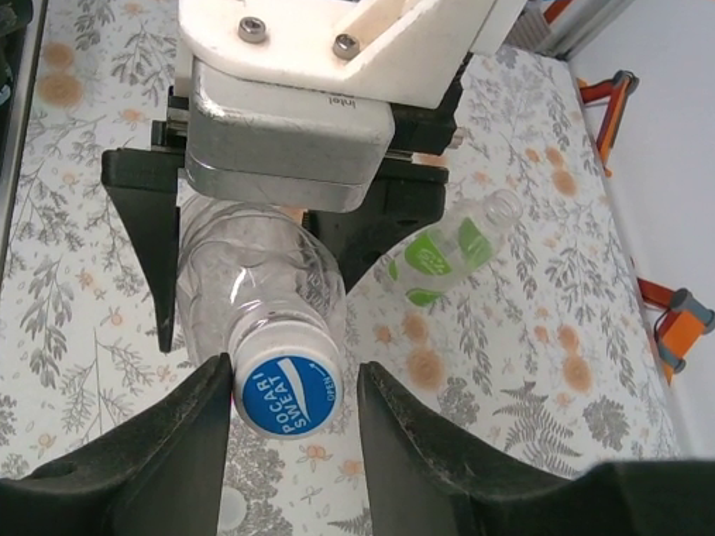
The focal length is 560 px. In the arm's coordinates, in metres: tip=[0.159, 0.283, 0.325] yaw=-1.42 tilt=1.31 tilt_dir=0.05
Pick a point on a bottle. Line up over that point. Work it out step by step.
Bottle: at (255, 268)
Where the gripper would land: (293, 372)
Gap right in the image ≈ -0.007 m
Gap up in the image ≈ 0.040 m
Image right, in the arm's axes = (cos(yaw), sin(yaw)) = (cos(-1.42), sin(-1.42)) = (0.150, -0.989)
Image up, in the arm's axes = (-sin(yaw), cos(yaw)) = (0.989, 0.150)
Move = gap right · image right + gap up · image up = -0.007 · (0.150, -0.989) + 0.040 · (0.989, 0.150) = (0.039, 0.013) m
Goal = tip + move = (0.159, 0.283) + (0.039, 0.013) = (0.198, 0.296) m
Distance to move = √(0.039² + 0.013²) = 0.041 m
Lined up before moving (within 0.02 m)? 0.041 ≥ 0.02, so no
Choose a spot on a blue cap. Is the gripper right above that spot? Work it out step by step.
Blue cap: at (286, 395)
Where the gripper would land: (293, 372)
Gap right in the image ≈ -0.003 m
Gap up in the image ≈ -0.007 m
Image right, in the arm's axes = (cos(yaw), sin(yaw)) = (cos(-1.42), sin(-1.42)) = (0.150, -0.989)
Image up, in the arm's axes = (-sin(yaw), cos(yaw)) = (0.989, 0.150)
Move = gap right · image right + gap up · image up = -0.003 · (0.150, -0.989) + (-0.007) · (0.989, 0.150) = (-0.007, 0.002) m
Goal = tip + move = (0.159, 0.283) + (-0.007, 0.002) = (0.152, 0.285) m
Distance to move = √((-0.007)² + 0.002²) = 0.007 m
Lined up (within 0.02 m)? 0.007 < 0.02, so yes
